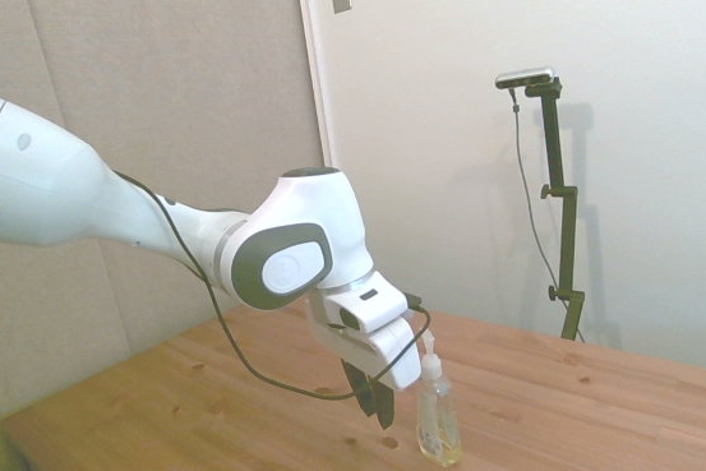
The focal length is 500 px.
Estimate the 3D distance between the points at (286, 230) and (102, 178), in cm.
17.2
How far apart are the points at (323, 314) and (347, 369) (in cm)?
12.5
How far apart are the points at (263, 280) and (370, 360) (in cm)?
17.5
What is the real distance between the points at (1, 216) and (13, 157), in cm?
4.4
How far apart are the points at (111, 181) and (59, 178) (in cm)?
8.1
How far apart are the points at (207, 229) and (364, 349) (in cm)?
22.9
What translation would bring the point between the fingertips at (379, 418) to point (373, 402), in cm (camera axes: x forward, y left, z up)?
1.8, 0.8, 1.4
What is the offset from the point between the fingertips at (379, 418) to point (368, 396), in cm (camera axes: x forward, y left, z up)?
1.1, 1.5, 2.5
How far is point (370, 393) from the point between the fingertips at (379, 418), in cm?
3.3
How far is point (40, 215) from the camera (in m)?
0.380
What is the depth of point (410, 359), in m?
0.555
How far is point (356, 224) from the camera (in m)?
0.564
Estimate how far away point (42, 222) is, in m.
0.385
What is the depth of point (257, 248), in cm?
49.1
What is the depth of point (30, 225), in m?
0.381
